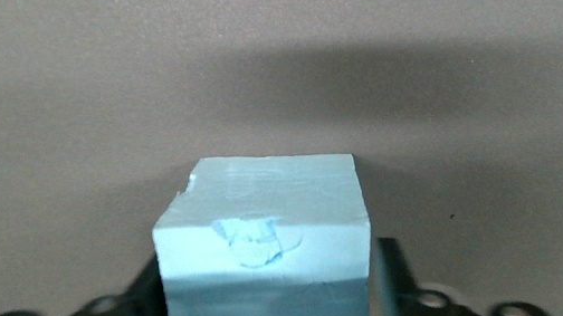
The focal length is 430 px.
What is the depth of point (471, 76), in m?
0.162
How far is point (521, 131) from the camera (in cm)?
16.7
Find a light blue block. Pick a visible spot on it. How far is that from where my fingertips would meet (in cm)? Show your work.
Where the fingertips would meet: pixel (282, 275), depth ≈ 16.4 cm
Light blue block: pixel (263, 243), depth ≈ 11.5 cm
Ahead = object depth - fingertip depth = 11.5 - 16.4 = -4.9 cm
Right of the fingertips ≈ -0.2 cm
Down from the fingertips ≈ -2.7 cm
Distance = √(ahead² + right² + down²) = √((-4.9)² + (-0.2)² + (-2.7)²) = 5.6 cm
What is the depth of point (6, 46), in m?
0.159
